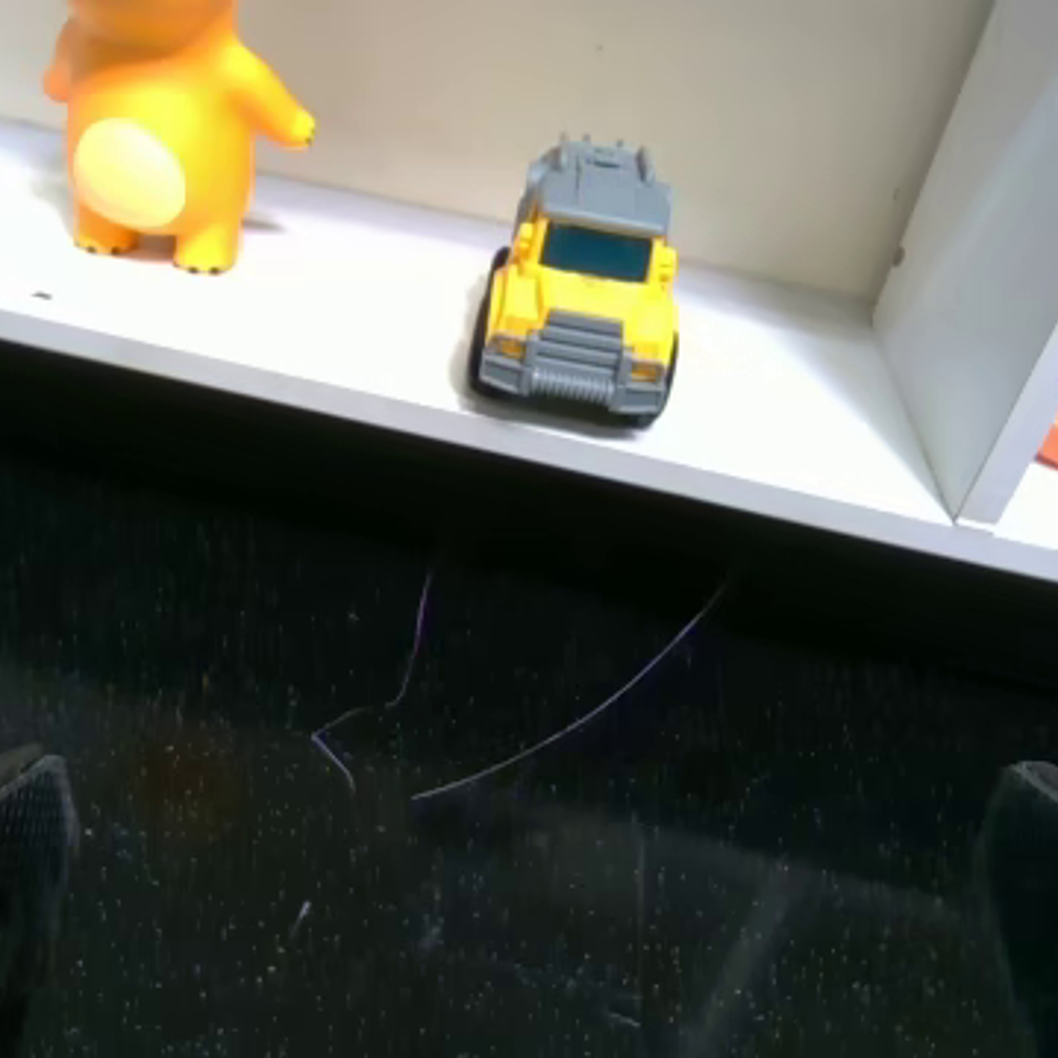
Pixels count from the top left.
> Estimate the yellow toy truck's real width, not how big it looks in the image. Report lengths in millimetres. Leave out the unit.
53
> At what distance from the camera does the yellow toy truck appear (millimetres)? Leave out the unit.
273
